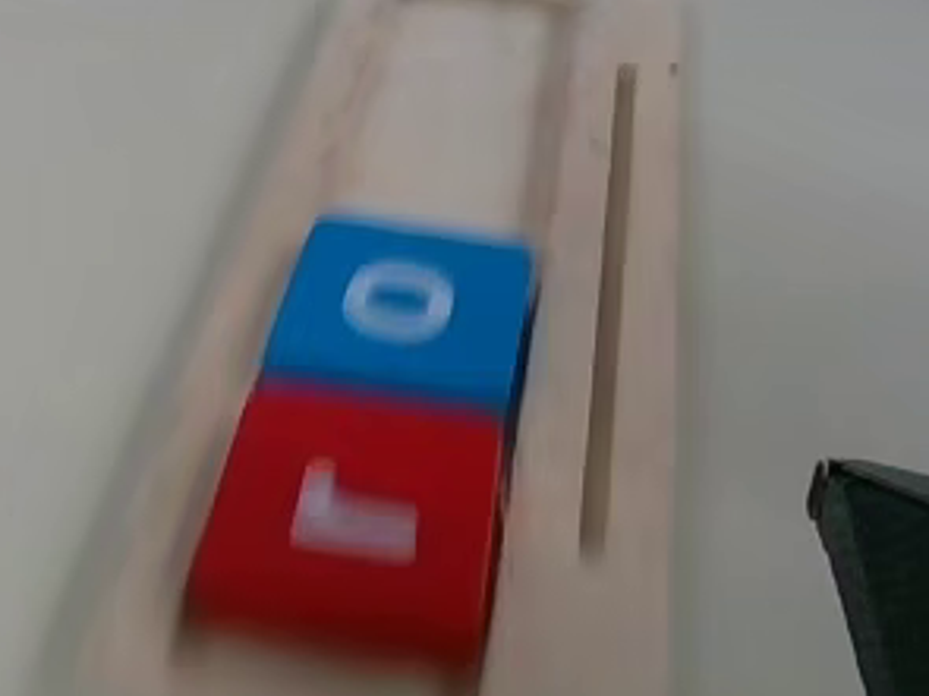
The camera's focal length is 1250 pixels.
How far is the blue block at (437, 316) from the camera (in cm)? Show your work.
True span: about 3.2 cm
Opposite edges: (288, 291), (527, 332)
Span in the image = sqrt((527 - 288)^2 + (332 - 291)^2) = 242 px
Depth = focal length * true span / span in the image = 1250 * 3.2 / 242 = 16.5 cm
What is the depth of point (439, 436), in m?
0.147
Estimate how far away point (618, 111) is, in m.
0.211
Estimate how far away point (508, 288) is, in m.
0.167
